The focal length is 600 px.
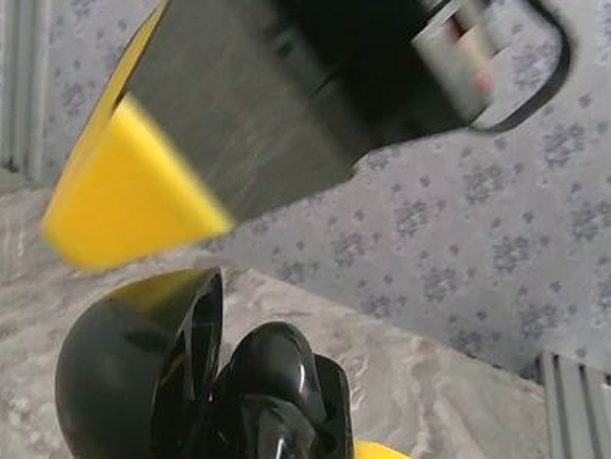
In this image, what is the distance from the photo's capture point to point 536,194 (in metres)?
0.664

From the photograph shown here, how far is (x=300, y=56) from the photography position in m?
0.146

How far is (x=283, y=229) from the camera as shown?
0.762m

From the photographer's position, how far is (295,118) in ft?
0.454

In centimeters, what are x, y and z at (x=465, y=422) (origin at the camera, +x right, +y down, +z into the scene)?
(14.7, 17.8, 55.9)

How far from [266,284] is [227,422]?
0.612 metres

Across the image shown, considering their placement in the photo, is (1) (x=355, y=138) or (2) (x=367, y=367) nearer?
(1) (x=355, y=138)

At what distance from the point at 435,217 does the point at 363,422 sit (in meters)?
0.275

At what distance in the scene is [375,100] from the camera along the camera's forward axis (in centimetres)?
15.0

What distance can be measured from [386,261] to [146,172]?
24.82 inches

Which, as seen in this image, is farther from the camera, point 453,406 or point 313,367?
point 453,406

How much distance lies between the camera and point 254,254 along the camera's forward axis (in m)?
0.786

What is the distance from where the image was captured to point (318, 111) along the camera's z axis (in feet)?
0.478

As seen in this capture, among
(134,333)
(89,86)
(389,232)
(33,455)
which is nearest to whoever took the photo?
(134,333)

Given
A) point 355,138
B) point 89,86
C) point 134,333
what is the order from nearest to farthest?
point 134,333
point 355,138
point 89,86

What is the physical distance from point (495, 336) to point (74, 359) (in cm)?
72.0

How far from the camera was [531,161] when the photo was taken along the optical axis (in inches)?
25.76

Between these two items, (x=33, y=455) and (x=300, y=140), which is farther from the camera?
(x=33, y=455)

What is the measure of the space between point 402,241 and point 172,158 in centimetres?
61.7

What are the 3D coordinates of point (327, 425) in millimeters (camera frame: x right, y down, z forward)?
(3, 26, 80)

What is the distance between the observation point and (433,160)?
2.237ft

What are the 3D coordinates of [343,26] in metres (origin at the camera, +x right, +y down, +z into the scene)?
(0.008, -0.047, 0.143)
